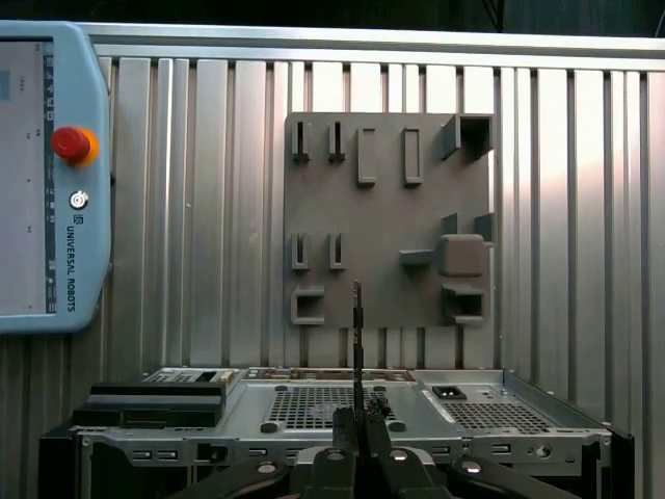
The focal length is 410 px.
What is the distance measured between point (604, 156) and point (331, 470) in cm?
46.3

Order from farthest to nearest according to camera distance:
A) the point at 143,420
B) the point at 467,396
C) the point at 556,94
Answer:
1. the point at 556,94
2. the point at 467,396
3. the point at 143,420

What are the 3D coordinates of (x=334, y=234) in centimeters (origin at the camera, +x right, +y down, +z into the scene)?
(0.3, -2.0, 39.3)

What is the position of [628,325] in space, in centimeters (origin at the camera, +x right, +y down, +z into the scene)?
(30.9, 7.4, 42.4)

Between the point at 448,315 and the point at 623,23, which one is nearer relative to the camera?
the point at 448,315

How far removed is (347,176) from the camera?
415 mm

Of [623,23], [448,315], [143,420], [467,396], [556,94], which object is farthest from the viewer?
[623,23]

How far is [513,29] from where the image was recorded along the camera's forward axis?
128.6cm

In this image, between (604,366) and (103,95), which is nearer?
(103,95)

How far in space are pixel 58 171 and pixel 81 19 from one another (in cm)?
116.3

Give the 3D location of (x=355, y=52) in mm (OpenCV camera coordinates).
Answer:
(26, -210, 425)

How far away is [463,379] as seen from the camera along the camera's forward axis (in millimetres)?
407

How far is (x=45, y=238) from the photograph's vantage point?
381mm

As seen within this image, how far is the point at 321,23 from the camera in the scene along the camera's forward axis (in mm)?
1250

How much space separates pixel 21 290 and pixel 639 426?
62.7 cm

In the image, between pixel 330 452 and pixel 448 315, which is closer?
pixel 330 452

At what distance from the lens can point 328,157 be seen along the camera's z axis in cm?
41.4

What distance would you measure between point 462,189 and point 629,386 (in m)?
0.268

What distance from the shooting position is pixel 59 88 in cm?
38.0

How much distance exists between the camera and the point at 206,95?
418mm

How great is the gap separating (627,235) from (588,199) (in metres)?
0.056

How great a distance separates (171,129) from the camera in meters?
0.416

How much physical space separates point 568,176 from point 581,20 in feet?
4.030
